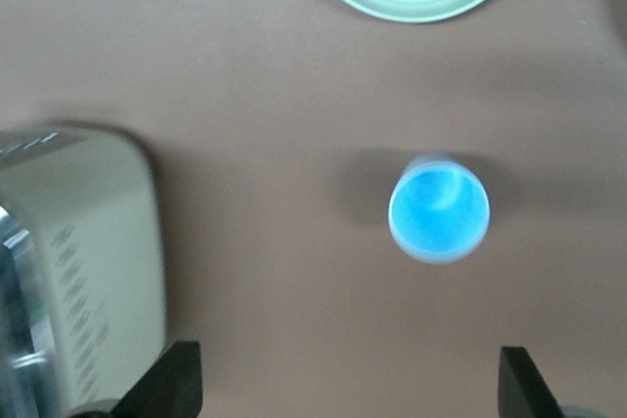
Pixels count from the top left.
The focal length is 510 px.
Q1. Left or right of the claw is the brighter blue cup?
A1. Right.

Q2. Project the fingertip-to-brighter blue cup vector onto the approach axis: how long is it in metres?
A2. 0.305 m.

